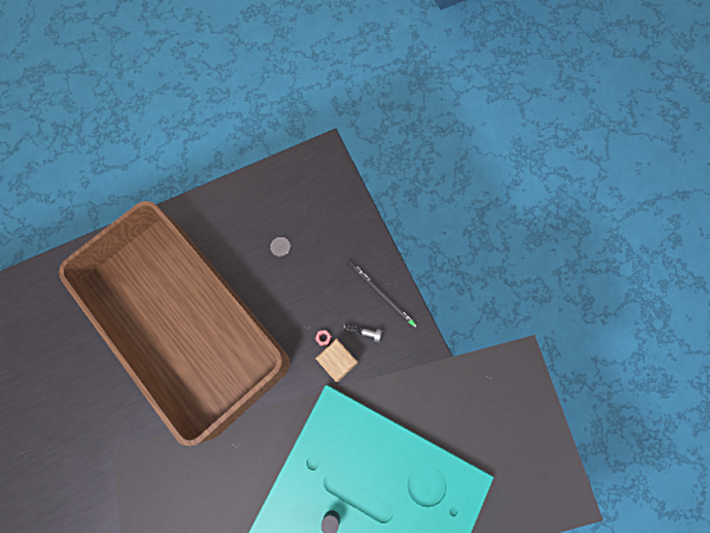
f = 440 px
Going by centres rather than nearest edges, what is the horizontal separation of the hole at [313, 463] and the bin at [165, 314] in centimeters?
22.8 cm
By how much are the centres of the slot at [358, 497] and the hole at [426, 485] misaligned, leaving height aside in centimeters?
7.4 cm
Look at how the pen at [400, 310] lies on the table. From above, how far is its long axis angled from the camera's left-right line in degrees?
45 degrees
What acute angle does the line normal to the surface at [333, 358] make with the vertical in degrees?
0 degrees
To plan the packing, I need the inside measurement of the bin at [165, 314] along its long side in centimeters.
25.7 cm
